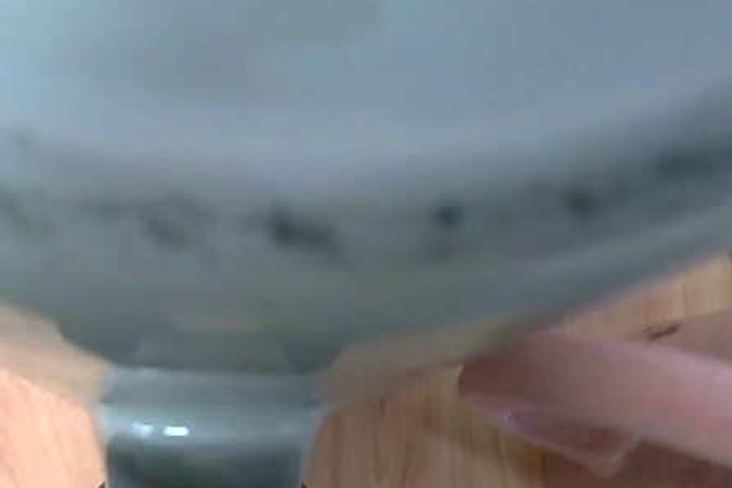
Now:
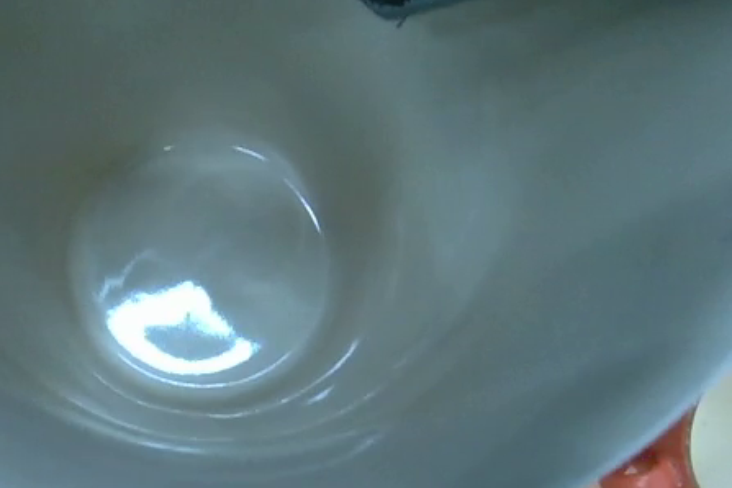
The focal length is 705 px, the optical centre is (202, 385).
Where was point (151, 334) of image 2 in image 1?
out of view
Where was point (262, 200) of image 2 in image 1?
out of view
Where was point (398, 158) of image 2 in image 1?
out of view
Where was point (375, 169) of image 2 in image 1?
out of view
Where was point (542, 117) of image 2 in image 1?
out of view
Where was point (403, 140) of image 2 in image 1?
out of view
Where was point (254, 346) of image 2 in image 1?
out of view
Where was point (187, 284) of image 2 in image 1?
out of view
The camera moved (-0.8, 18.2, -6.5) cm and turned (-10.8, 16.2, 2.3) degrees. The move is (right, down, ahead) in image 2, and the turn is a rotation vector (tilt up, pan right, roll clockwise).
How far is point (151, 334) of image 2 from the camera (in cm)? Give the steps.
In image 1: out of view, so can't triangulate
Depth by eye ≈ 15.6 cm
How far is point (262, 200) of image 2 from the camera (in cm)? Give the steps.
In image 1: out of view, so can't triangulate
Depth by eye ≈ 15.7 cm
